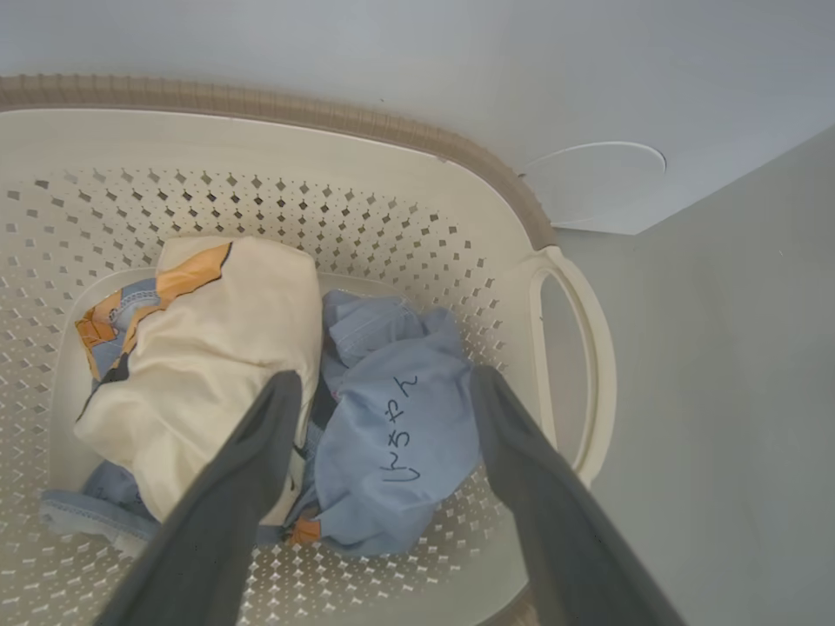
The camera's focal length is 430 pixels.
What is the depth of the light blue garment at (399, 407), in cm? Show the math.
Real size ~ 12.7 cm
Edges: (391, 552), (405, 305)
Size in pixels = sqrt((405 - 391)**2 + (552 - 305)**2) = 247 px
Distance from the camera = focal length * real size / size in pixels = 430 * 12.7 / 247 = 22.1 cm
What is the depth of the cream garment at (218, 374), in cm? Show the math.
Real size ~ 15.0 cm
Edges: (150, 512), (282, 245)
Size in pixels = sqrt((282 - 150)**2 + (512 - 245)**2) = 298 px
Distance from the camera = focal length * real size / size in pixels = 430 * 15.0 / 298 = 21.6 cm
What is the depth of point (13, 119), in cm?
17.1
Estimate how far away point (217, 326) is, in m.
0.207
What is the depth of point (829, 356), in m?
0.458
